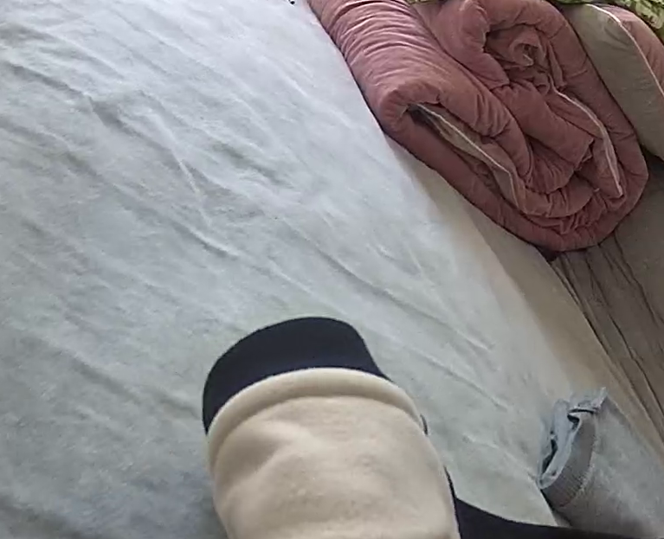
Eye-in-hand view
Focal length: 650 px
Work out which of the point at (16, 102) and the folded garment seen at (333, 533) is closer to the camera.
The folded garment seen at (333, 533)
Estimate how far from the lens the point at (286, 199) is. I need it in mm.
432 mm
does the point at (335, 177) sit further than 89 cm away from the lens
No
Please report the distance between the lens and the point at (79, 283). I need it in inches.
9.1 in
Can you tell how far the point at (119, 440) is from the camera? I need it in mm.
193 mm
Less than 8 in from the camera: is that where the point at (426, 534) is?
Yes
